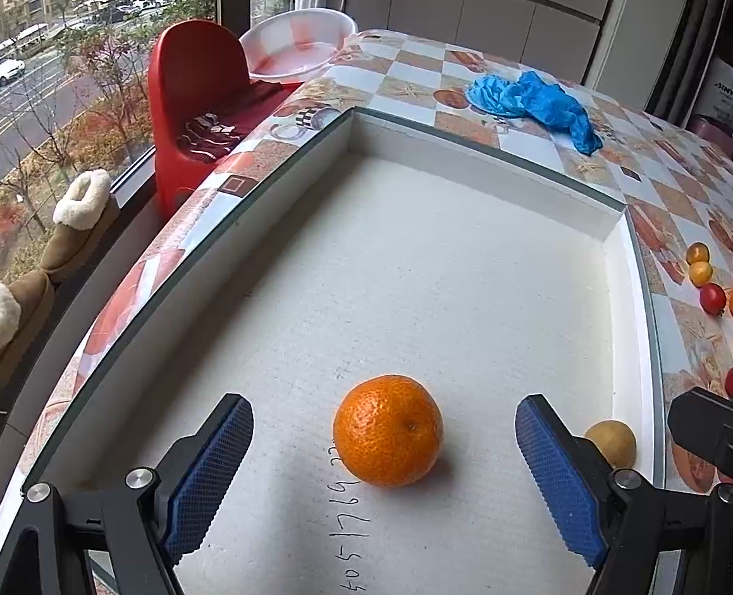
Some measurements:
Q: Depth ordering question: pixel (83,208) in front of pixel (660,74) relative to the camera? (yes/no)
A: yes
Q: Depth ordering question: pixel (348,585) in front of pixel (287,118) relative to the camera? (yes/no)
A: yes
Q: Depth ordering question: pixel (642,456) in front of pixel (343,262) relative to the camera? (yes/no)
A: yes
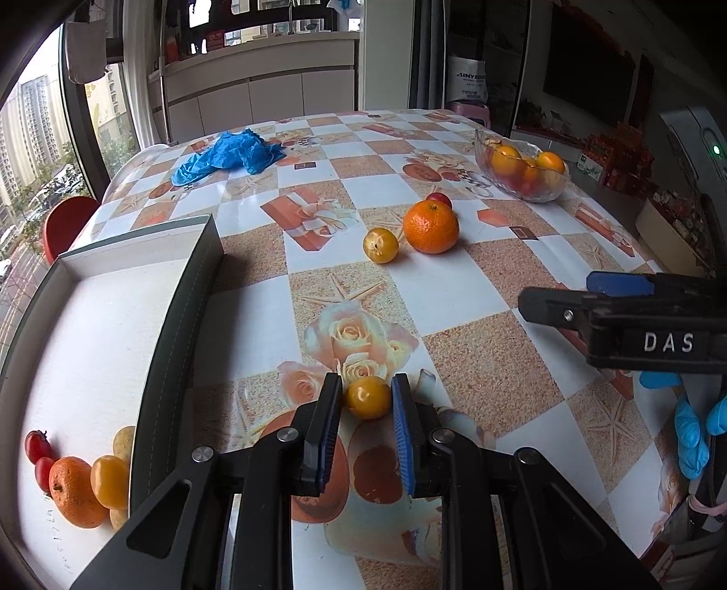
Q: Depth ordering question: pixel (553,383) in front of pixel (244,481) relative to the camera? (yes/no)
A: no
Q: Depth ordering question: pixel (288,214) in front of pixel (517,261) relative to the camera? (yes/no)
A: no
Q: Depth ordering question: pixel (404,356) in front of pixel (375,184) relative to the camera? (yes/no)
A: yes
